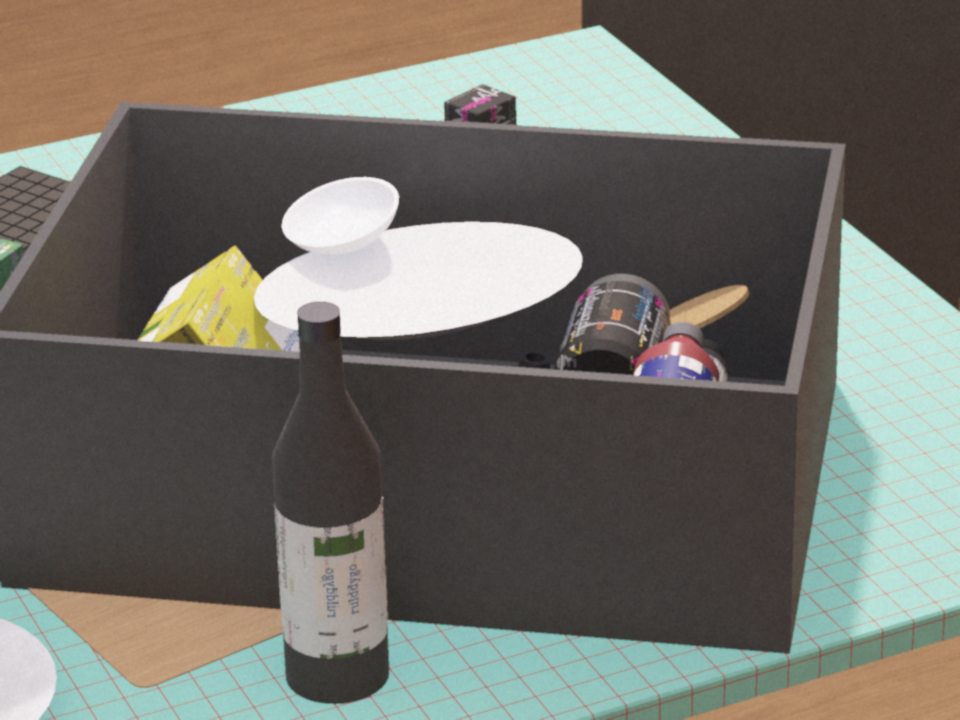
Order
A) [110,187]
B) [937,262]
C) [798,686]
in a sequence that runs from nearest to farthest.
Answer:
[110,187]
[798,686]
[937,262]

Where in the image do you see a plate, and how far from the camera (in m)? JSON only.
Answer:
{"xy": [425, 279], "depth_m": 2.610}

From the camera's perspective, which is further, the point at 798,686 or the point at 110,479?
the point at 798,686

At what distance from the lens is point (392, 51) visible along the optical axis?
548.8 centimetres

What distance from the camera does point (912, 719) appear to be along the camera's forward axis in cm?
383.2

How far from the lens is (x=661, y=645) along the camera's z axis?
242.6 cm

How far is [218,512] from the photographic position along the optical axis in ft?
8.009

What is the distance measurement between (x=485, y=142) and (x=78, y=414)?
0.458 meters

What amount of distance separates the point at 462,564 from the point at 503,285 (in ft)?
0.846

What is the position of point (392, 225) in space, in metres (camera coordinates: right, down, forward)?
(-0.073, -0.112, 2.745)

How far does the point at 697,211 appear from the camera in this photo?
2.688 meters

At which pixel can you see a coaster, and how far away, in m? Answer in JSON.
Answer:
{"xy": [709, 306], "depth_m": 2.640}

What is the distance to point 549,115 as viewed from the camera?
3213mm

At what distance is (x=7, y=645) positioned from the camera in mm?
2417

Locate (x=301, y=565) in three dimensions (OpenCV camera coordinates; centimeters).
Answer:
(-12.5, 14.4, 231.8)

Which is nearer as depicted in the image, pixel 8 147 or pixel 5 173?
pixel 5 173

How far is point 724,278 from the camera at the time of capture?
8.903 ft

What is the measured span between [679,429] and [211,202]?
1.943 ft

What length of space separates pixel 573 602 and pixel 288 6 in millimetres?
3352
